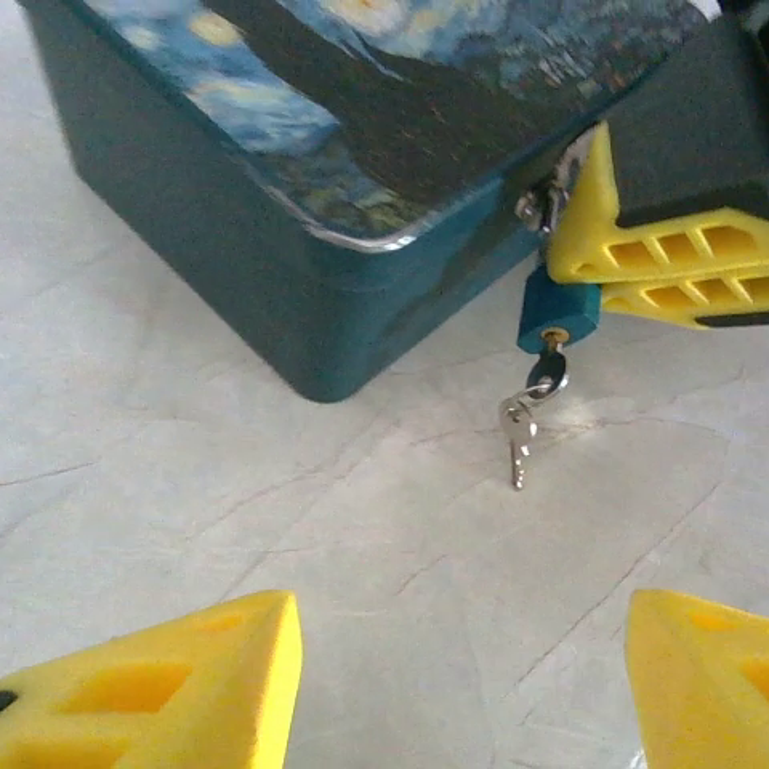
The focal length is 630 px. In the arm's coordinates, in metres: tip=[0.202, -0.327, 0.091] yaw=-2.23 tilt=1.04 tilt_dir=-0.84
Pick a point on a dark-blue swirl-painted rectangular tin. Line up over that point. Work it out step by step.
Dark-blue swirl-painted rectangular tin: at (244, 193)
Going straight down, the gripper lands at: (373, 685)
Offset right in the image ≈ -0.045 m
Offset up in the image ≈ 0.083 m
Image right, in the arm's axes = (cos(yaw), sin(yaw)) = (cos(-2.23), sin(-2.23)) = (-0.612, -0.790)
Image up, in the arm's axes = (-sin(yaw), cos(yaw)) = (0.790, -0.612)
Move = offset right * image right + offset up * image up = -0.045 * (-0.612, -0.790) + 0.083 * (0.790, -0.612) = (0.093, -0.015) m
Target = tip + move = (0.202, -0.327) + (0.093, -0.015) = (0.295, -0.342) m
Length of the move = sqrt(0.093^2 + (-0.015)^2) = 0.094 m
Lined up before the move (within 0.02 m)? 0.094 >= 0.02, so no
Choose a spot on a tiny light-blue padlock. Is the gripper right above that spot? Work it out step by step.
Tiny light-blue padlock: at (558, 305)
Going straight down, the gripper lands at: (373, 685)
Offset right in the image ≈ 0.034 m
Offset up in the image ≈ 0.087 m
Image right, in the arm's axes = (cos(yaw), sin(yaw)) = (cos(-2.23), sin(-2.23)) = (-0.612, -0.790)
Image up, in the arm's axes = (-sin(yaw), cos(yaw)) = (0.790, -0.612)
Move = offset right * image right + offset up * image up = 0.034 * (-0.612, -0.790) + 0.087 * (0.790, -0.612) = (0.048, -0.080) m
Target = tip + move = (0.202, -0.327) + (0.048, -0.080) = (0.250, -0.407) m
Length of the move = sqrt(0.048^2 + (-0.080)^2) = 0.093 m
Lined up (within 0.02 m)? 0.093 >= 0.02, so no
